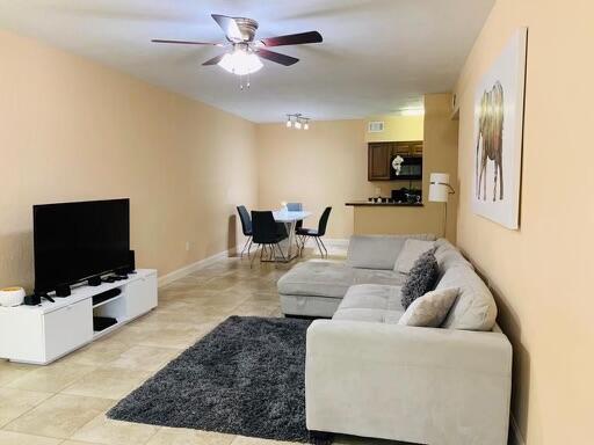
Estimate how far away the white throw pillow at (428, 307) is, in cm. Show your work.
Endpoints: (398, 324), (458, 289)
True size ~ 35.7 cm
Apparent size = sqrt((458 - 398)**2 + (324 - 289)**2) = 69 px
Focal length ~ 440 px
Distance = focal length * true size / apparent size = 440 * 35.7 / 69 = 227.7 cm
